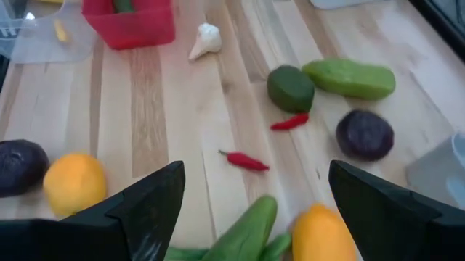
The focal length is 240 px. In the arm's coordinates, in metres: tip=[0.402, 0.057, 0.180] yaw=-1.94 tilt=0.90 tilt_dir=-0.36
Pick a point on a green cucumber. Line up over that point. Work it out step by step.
Green cucumber: pixel (243, 232)
Spot straight below the gripper: (248, 225)
Offset right in the image: about -0.005 m
Offset up in the image: about -0.007 m
Image right, in the arm's axes = (cos(yaw), sin(yaw)) = (cos(-1.94), sin(-1.94)) = (-0.361, -0.933)
Image up, in the arm's axes = (-sin(yaw), cos(yaw)) = (0.933, -0.361)
Move = offset right * image right + offset up * image up = -0.005 * (-0.361, -0.933) + (-0.007) * (0.933, -0.361) = (-0.005, 0.007) m
Target = tip + move = (0.402, 0.057) + (-0.005, 0.007) = (0.397, 0.064) m
Length of the move = sqrt((-0.005)^2 + 0.007^2) = 0.009 m
Lined up to begin with (within 0.02 m)? 0.009 < 0.02, so yes
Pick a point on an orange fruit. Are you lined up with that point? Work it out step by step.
Orange fruit: pixel (319, 235)
Spot straight below the gripper: (248, 225)
Offset right in the image: about 0.064 m
Offset up in the image: about -0.012 m
Image right, in the arm's axes = (cos(yaw), sin(yaw)) = (cos(-1.94), sin(-1.94)) = (-0.361, -0.933)
Image up, in the arm's axes = (-sin(yaw), cos(yaw)) = (0.933, -0.361)
Move = offset right * image right + offset up * image up = 0.064 * (-0.361, -0.933) + (-0.012) * (0.933, -0.361) = (-0.034, -0.055) m
Target = tip + move = (0.402, 0.057) + (-0.034, -0.055) = (0.368, 0.002) m
Length of the move = sqrt((-0.034)^2 + (-0.055)^2) = 0.065 m
Lined up (within 0.02 m)? 0.065 >= 0.02, so no
